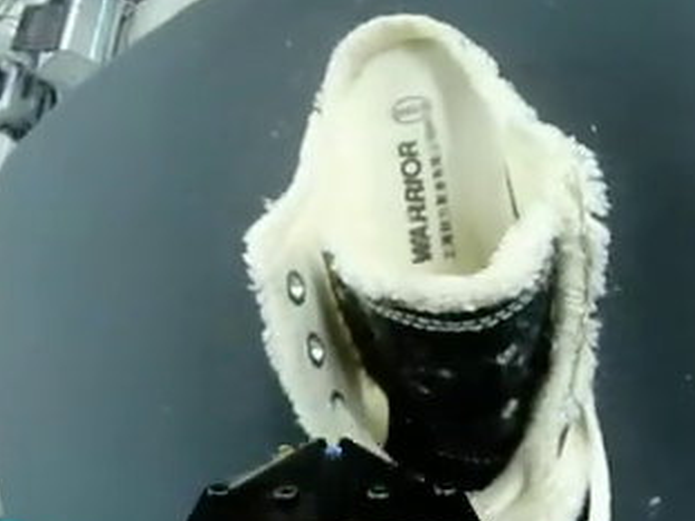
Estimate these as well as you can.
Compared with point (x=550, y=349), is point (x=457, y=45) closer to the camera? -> nope
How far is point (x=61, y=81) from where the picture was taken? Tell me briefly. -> The range from the camera to point (x=61, y=81) is 1591 mm.
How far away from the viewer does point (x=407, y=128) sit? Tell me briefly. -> Judging by eye, point (x=407, y=128) is 190 mm from the camera.
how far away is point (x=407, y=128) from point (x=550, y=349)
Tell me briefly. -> The Euclidean distance from point (x=550, y=349) to point (x=407, y=128) measures 120 mm.
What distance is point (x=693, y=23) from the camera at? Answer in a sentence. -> In this image, the depth of point (x=693, y=23) is roughly 160 mm.
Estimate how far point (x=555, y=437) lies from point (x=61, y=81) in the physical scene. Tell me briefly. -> distance from point (x=61, y=81) to point (x=555, y=437) is roughly 2083 mm
